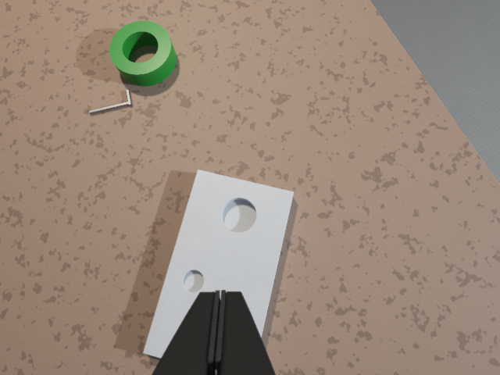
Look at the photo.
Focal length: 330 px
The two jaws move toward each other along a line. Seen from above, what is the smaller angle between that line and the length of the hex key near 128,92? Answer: 13 deg
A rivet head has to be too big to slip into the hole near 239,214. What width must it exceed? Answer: 28 millimeters
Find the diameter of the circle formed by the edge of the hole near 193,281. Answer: 16 millimeters
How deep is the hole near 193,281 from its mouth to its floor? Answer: 4 millimeters
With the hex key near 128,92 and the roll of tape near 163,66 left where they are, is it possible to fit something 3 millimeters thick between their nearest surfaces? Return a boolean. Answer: True
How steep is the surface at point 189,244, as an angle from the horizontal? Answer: 0 deg
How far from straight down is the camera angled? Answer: 14 deg
